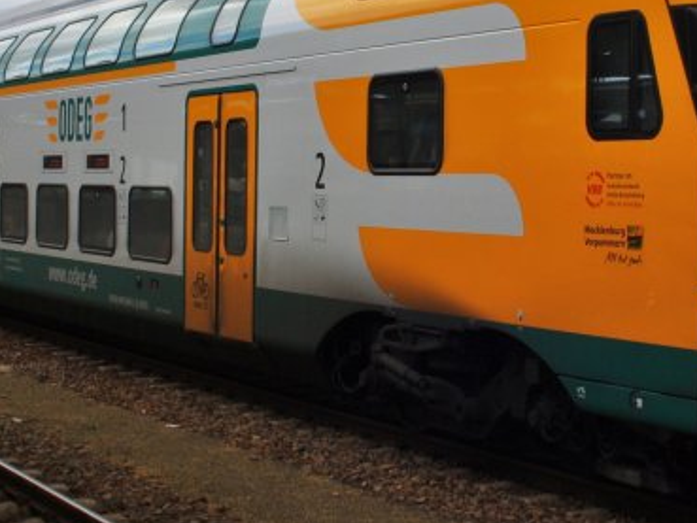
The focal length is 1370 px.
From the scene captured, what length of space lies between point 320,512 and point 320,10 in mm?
3468

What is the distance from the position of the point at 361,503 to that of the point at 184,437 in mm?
2173

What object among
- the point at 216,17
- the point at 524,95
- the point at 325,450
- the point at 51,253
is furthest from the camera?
the point at 51,253

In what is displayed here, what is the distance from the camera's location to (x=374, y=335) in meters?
8.85

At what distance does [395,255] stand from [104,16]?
5583mm

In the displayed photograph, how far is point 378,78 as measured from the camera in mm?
8414

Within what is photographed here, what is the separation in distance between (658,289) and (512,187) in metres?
1.16

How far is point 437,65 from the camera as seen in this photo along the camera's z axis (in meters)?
7.86

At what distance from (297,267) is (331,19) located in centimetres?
167

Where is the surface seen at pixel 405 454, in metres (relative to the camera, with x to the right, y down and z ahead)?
(0.36, 1.20, 8.69)

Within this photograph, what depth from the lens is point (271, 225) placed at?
954 centimetres

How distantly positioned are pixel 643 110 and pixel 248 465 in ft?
11.4

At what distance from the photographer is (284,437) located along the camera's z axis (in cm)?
925

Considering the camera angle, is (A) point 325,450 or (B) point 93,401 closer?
(A) point 325,450

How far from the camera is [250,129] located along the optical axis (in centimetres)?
980

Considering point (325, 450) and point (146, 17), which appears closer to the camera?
point (325, 450)

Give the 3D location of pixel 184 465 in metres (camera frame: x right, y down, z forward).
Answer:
(-1.01, 1.24, 8.56)

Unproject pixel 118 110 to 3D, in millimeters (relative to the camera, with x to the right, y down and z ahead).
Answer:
(-1978, -1304, 11773)

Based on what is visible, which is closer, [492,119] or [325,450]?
[492,119]

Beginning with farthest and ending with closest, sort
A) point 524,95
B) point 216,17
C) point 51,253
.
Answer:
1. point 51,253
2. point 216,17
3. point 524,95

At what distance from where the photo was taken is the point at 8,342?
1426cm

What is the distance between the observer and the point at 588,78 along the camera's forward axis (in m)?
6.81

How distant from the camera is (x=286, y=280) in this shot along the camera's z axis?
9387mm
